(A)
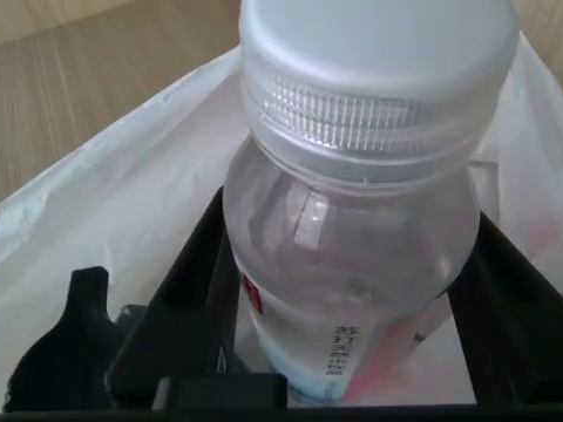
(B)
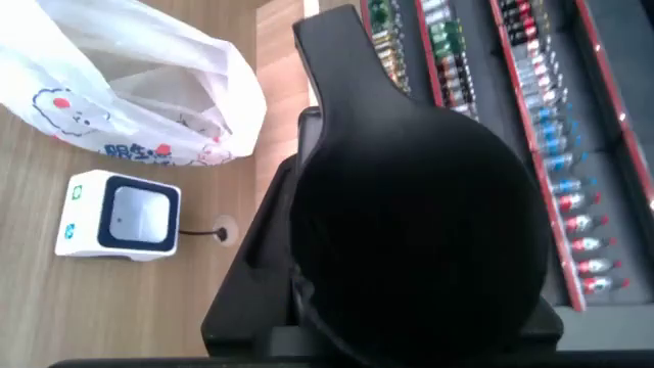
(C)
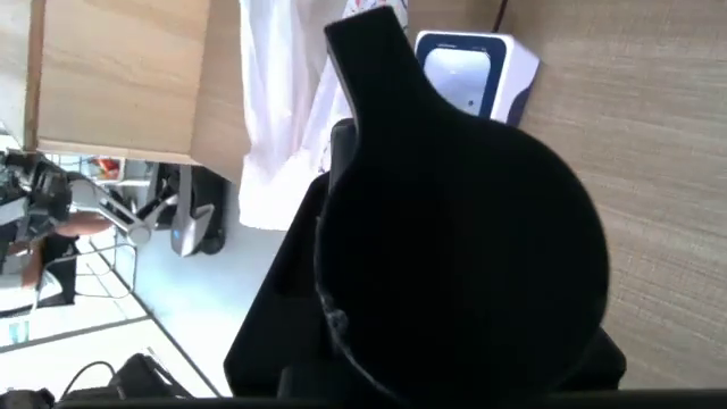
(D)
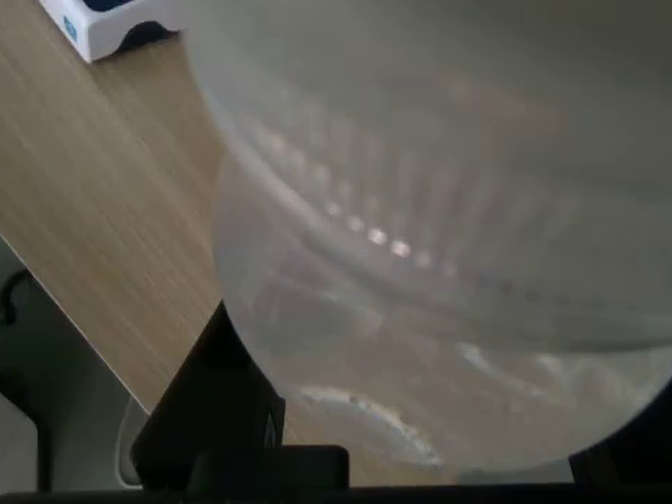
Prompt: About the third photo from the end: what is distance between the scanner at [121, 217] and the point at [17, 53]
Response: 18.0 cm.

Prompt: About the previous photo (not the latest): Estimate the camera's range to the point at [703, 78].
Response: 25.0 cm.

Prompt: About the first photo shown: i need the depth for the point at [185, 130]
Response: 19.5 cm.

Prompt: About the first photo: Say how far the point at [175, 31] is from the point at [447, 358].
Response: 38.9 cm.

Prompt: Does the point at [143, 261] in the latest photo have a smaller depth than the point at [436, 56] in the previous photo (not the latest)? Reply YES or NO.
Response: NO.

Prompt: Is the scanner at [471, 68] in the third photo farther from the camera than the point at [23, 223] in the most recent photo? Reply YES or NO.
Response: NO.

